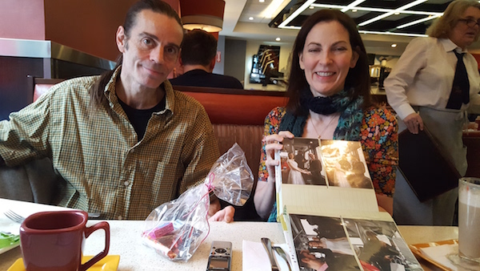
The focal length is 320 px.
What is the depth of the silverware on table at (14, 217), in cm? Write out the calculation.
Opposite edges: (4, 211), (23, 221)
Actual size: about 4.9 cm
Apparent size = sqrt((23 - 4)^2 + (221 - 211)^2) = 21 px
Distance from the camera = focal length * actual size / apparent size = 320 * 4.9 / 21 = 74.7 cm
